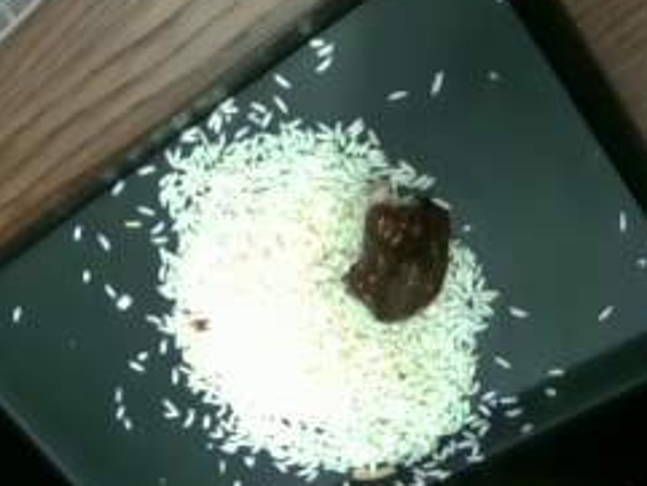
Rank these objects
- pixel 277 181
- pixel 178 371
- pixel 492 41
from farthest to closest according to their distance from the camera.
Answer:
pixel 178 371, pixel 277 181, pixel 492 41

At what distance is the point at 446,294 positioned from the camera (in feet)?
1.020

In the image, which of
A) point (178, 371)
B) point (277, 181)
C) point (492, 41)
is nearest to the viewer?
point (492, 41)

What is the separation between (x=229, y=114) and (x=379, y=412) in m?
0.125

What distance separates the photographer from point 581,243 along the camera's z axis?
0.988 feet

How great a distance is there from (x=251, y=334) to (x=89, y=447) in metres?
0.091

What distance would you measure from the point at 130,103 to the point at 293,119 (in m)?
0.058

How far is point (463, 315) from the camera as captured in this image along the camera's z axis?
0.314 m

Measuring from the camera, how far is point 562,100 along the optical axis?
0.284 meters

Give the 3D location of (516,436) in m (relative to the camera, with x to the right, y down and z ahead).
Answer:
(0.072, 0.073, 0.332)

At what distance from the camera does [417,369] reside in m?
0.322

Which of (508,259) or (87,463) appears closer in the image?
(508,259)

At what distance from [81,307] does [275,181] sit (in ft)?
0.305

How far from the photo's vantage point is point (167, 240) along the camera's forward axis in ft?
1.031

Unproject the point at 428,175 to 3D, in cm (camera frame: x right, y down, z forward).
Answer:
(3.4, -2.2, 29.6)

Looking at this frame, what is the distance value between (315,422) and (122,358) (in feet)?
0.261

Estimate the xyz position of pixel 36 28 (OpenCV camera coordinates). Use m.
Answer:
(-0.098, -0.073, 0.292)

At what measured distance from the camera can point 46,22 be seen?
0.291m

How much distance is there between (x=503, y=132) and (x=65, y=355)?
0.186 metres

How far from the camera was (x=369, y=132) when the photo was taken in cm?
29.3

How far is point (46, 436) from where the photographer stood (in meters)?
0.354
